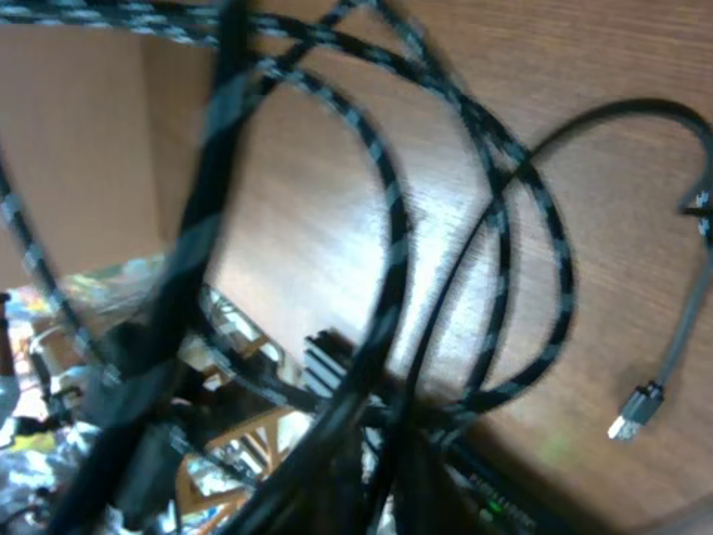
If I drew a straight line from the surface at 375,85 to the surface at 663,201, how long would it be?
About 7.3 inches.
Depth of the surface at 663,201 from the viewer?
About 7.9 inches.
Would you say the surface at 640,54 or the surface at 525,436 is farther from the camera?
The surface at 525,436.
